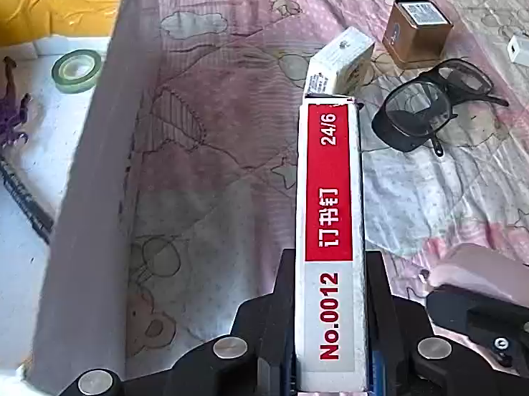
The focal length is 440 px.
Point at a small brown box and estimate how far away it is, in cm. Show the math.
Position in the image: (416, 33)
Edge pixels: (387, 25), (445, 42)
Size in pixels = √((445 - 387)² + (42 - 25)²) = 60 px
Physical size ≈ 5.8 cm
Distance = focal length × physical size / size in pixels = 440 × 5.8 / 60 = 42.5 cm
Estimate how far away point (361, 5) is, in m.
0.477
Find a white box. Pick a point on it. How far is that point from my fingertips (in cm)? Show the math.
Where the fingertips would meet: at (329, 262), depth ≈ 13.1 cm
White box: at (328, 230), depth ≈ 9.3 cm
Ahead = object depth - fingertip depth = 9.3 - 13.1 = -3.8 cm
Right of the fingertips ≈ 0.0 cm
Down from the fingertips ≈ -1.7 cm
Straight-line distance = √(ahead² + right² + down²) = √((-3.8)² + 0.0² + (-1.7)²) = 4.2 cm
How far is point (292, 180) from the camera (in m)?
0.315
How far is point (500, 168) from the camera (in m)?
0.357
